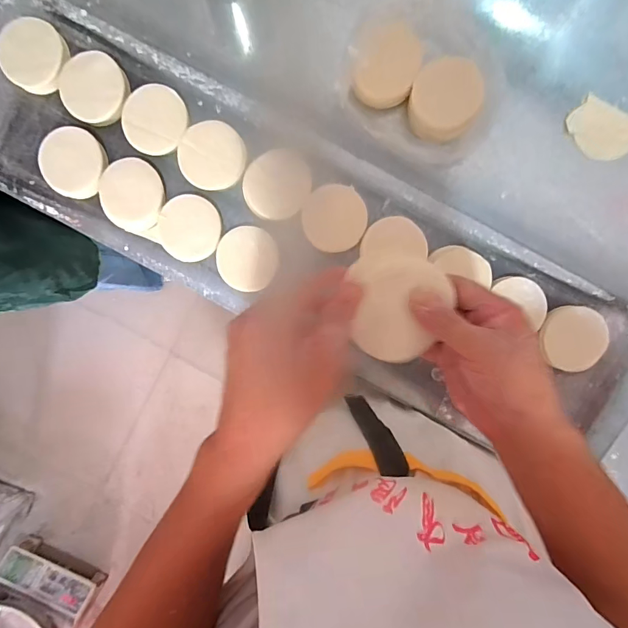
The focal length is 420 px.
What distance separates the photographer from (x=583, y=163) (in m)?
0.606

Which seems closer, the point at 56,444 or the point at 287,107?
the point at 287,107

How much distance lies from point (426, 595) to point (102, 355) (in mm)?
1614

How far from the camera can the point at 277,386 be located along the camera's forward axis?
27.8cm

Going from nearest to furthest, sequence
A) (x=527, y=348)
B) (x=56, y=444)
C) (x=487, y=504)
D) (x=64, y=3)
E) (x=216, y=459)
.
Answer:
1. (x=216, y=459)
2. (x=527, y=348)
3. (x=487, y=504)
4. (x=64, y=3)
5. (x=56, y=444)

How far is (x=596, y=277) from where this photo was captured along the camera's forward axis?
639 mm

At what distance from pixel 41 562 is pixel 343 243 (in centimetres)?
170.5

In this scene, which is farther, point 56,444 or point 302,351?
point 56,444

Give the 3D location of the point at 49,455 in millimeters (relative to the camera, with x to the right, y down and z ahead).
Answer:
(-1058, 566, 1622)

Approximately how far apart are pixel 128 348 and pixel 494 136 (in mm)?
1387

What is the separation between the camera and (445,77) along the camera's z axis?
1.745 ft

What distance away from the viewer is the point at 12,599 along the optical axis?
1.404 meters

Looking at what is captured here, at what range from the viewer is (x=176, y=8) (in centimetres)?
58.4

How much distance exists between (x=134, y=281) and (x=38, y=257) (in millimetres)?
435

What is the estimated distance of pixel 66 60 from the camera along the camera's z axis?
55.9 cm

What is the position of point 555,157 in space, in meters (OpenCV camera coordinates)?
(0.337, -0.219, 0.600)

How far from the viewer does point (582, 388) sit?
61.3cm

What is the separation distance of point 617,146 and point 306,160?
432 millimetres

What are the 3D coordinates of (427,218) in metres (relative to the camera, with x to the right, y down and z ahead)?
(0.156, -0.131, 0.586)

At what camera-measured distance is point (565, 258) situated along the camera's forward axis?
2.081ft

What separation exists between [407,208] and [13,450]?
1767mm

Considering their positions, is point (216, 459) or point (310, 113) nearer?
point (216, 459)

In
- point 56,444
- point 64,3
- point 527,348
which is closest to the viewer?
point 527,348
